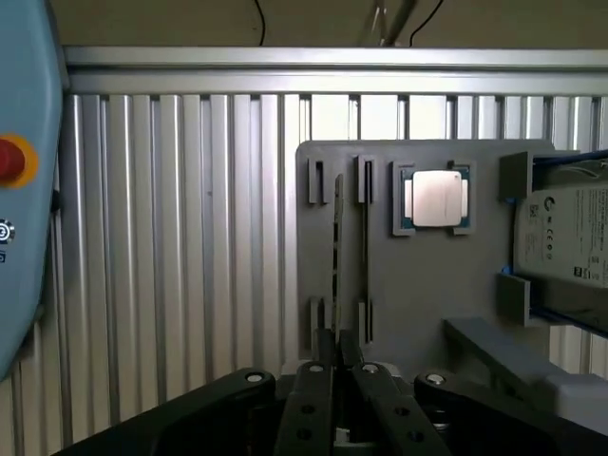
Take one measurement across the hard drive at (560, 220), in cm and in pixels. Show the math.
True size ~ 6.1 cm
Edge pixels: (560, 186), (560, 279)
Size in the image = 279 - 186 = 93 px
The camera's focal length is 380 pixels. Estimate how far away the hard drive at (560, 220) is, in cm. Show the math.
Distance = focal length * true size / size in the image = 380 * 6.1 / 93 = 24.9 cm
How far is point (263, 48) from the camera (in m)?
0.296
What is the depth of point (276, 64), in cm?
29.7
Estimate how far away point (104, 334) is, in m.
0.304
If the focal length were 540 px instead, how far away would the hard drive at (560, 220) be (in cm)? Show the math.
Distance = focal length * true size / size in the image = 540 * 6.1 / 93 = 35.4 cm
